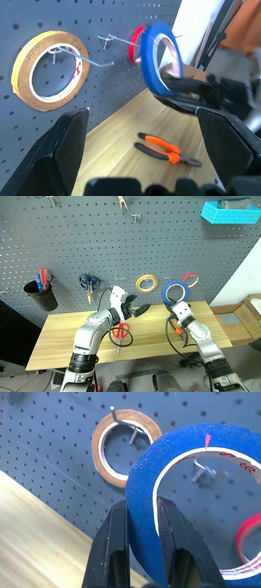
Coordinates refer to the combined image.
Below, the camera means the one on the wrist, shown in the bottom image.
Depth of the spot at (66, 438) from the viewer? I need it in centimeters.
Approx. 24.8 cm.
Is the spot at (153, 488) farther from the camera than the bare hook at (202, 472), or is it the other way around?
The bare hook at (202, 472).
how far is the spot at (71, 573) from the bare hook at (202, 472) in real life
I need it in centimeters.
Approx. 24.3 cm.
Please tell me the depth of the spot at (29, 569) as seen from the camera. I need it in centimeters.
Approx. 23.6 cm.
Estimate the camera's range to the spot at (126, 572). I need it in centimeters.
Approx. 6.5 cm.
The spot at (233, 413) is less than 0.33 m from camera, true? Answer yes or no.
Yes.
